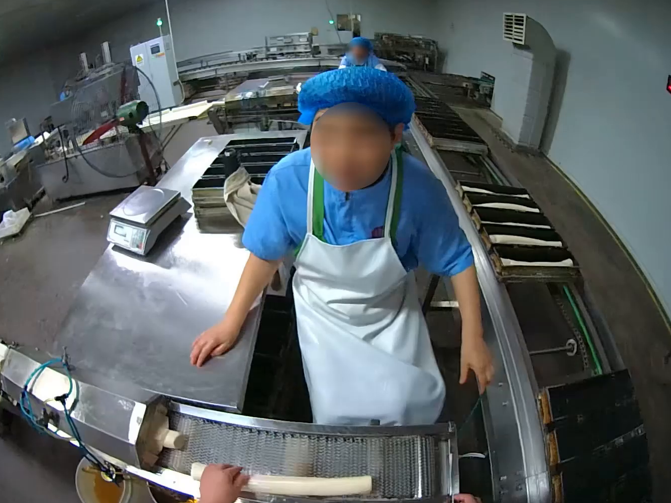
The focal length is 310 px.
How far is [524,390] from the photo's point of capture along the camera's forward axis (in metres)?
0.619

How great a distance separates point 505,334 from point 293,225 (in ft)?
2.129

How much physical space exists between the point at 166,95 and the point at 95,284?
174.38 inches

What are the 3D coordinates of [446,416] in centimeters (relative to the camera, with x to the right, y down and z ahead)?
(75.5, 109.2, 176.5)

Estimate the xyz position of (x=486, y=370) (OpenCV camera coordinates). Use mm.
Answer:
(389, 299, 684)

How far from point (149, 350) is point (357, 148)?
79.4cm

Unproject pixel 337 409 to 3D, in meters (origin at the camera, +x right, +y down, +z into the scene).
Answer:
(0.009, 0.463, 0.828)

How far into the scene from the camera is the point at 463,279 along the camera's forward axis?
30.62 inches

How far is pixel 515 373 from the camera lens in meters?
0.657

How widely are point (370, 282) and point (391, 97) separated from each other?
1.491 feet

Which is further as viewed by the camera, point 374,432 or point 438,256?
point 438,256

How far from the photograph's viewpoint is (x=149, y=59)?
153.44 inches

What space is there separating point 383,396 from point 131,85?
5225 mm

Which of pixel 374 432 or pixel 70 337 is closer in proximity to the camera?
pixel 374 432

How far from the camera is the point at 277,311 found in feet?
3.958

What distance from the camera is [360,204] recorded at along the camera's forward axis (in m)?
0.683

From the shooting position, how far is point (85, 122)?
2.824 m

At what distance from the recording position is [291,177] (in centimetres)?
70.3

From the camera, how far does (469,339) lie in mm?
731

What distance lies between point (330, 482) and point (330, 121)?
682mm
